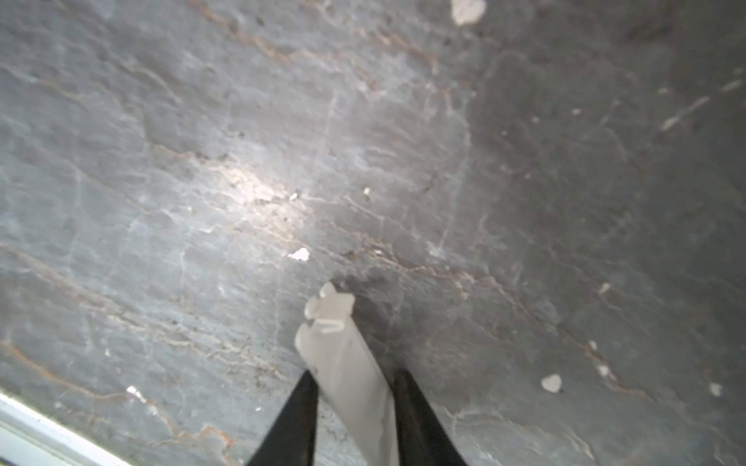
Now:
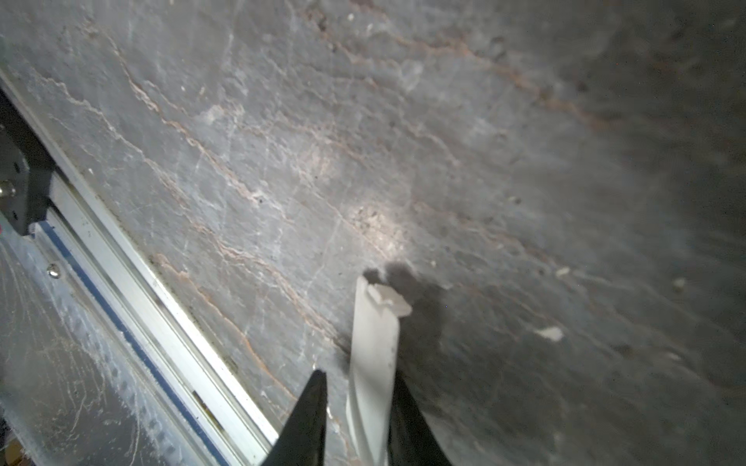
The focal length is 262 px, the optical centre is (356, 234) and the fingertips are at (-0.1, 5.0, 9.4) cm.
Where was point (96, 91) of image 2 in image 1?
out of view
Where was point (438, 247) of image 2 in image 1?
[189, 191]
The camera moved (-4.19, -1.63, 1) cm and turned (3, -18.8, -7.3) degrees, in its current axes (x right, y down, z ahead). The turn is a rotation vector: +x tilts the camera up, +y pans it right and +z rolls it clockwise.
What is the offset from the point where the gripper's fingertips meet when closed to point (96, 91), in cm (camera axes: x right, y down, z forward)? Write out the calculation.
Match in image 1: out of view, so can't triangulate
Estimated depth ≈ 12.2 cm
Right of the camera ≈ -12.2 cm
Down from the camera ≈ -6.3 cm
Offset = (right, down, depth) - fingertips = (-12.2, -6.3, 12.2) - (-0.1, 5.0, 9.4) = (-12.1, -11.3, 2.8) cm
Would the fingertips close on that exact spot? no
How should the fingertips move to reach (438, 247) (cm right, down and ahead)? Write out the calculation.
Match in image 1: (189, 191)
Lens distortion: small
Without the rotation = (189, 191) rotated by (-3, 18.8, 7.3) degrees = (297, 197)
Shift in x = 297 - 438 = -141 px
Pixels from centre = 297 - 356 = -59 px
Depth = (focal length × move right - pixels from centre × move ahead) / shift = (262 × (-4.19) - (-59) × 1) / (-141) = (-1097.78 - (-59)) / (-141) = -1038.78 / (-141) = 7.4 cm
Right of the camera = (x - centre x) × depth / focal length = (438 - 356) × 7.4 / 262 = 2.3 cm
Down from the camera = (y - centre y) × depth / focal length = (247 - 234) × 7.4 / 262 = 0.4 cm
Offset = (right, down, depth) - fingertips = (2.3, 0.4, 7.4) - (-0.1, 5.0, 9.4) = (2.4, -4.6, -2.0) cm
Would the fingertips close on that exact spot? no
